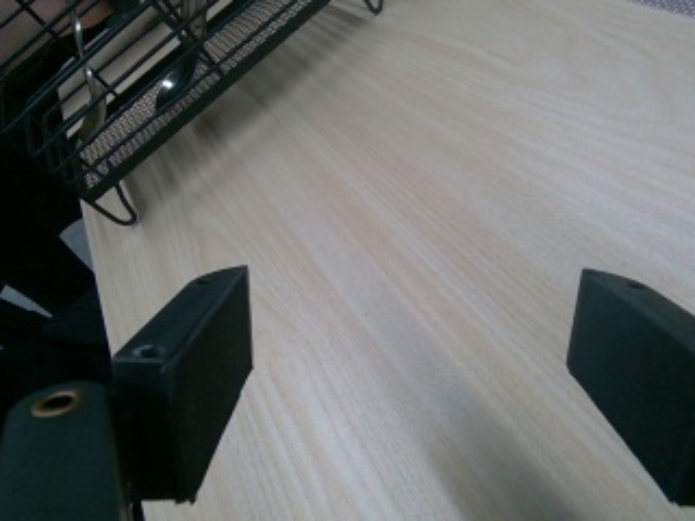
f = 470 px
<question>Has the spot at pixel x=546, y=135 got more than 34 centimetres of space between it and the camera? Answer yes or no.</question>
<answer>No.</answer>
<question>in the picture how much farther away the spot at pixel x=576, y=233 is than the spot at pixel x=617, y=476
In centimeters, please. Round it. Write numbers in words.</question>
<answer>Four centimetres.</answer>
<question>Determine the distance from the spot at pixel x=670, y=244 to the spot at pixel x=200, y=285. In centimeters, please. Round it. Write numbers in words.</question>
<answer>Thirteen centimetres.</answer>
